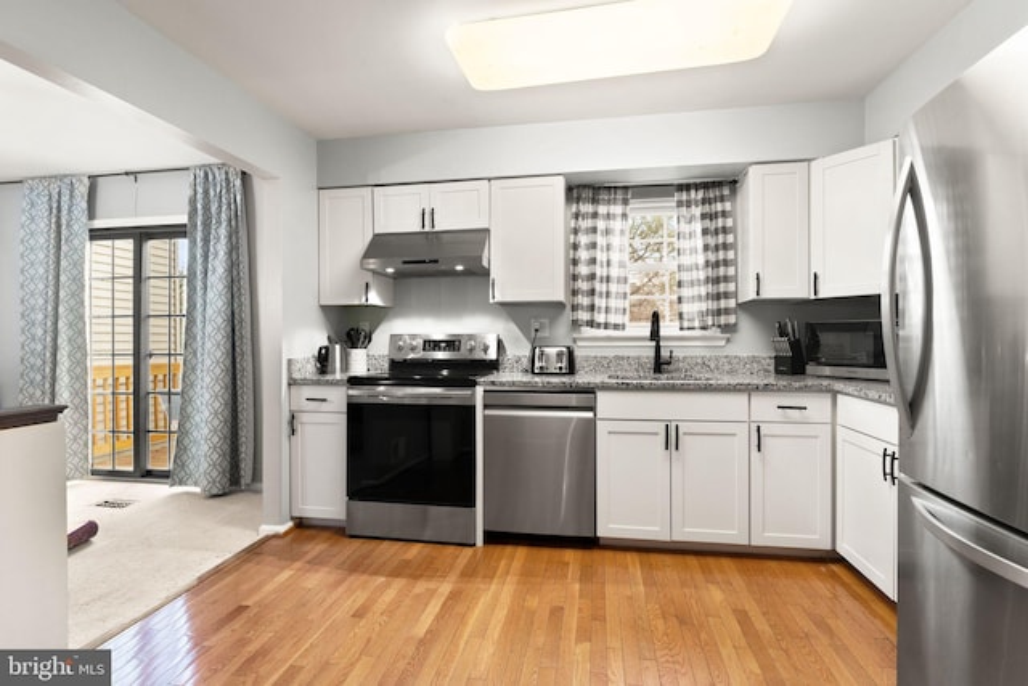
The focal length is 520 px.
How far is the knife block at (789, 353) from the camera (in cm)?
304.3
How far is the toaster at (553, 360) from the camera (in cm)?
338.1
